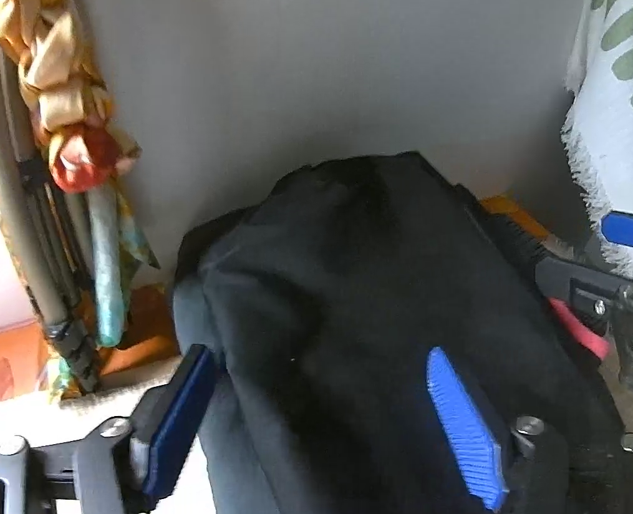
Could you check which is nearer to the camera, pixel (304, 322) or pixel (510, 234)?
Pixel (304, 322) is closer.
Could you figure out which of pixel (252, 158) and pixel (177, 114) is farther away?
It's pixel (252, 158).
Depth estimate for pixel (56, 456), please. I need it in millimeters.
About 66 mm.
